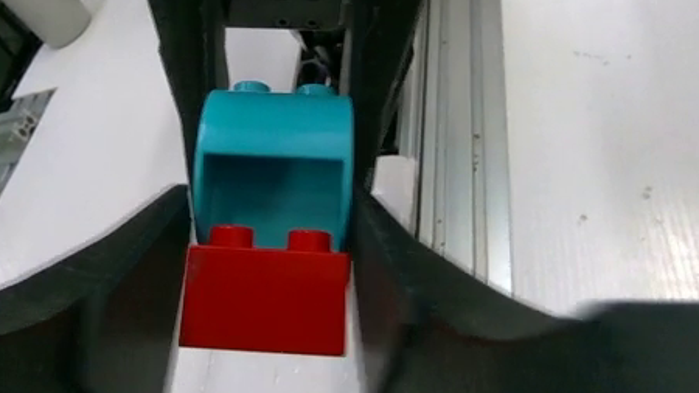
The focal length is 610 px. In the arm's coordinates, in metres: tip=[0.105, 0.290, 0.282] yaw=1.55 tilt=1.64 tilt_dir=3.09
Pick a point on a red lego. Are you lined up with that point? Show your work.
Red lego: pixel (252, 299)
Spot straight below the gripper: (267, 198)
Error right in the image ≈ -0.001 m
Error up in the image ≈ -0.028 m
Image right, in the arm's axes = (cos(yaw), sin(yaw)) = (cos(1.55), sin(1.55)) = (0.021, 1.000)
Image up, in the arm's axes = (-sin(yaw), cos(yaw)) = (-1.000, 0.021)
Move = error right × image right + error up × image up = -0.001 × (0.021, 1.000) + (-0.028) × (-1.000, 0.021) = (0.028, -0.002) m
Goal = tip + move = (0.105, 0.290) + (0.028, -0.002) = (0.133, 0.288) m
Length of the move = √(0.028² + (-0.002)²) = 0.028 m
Lined up (within 0.02 m)? 0.028 ≥ 0.02, so no
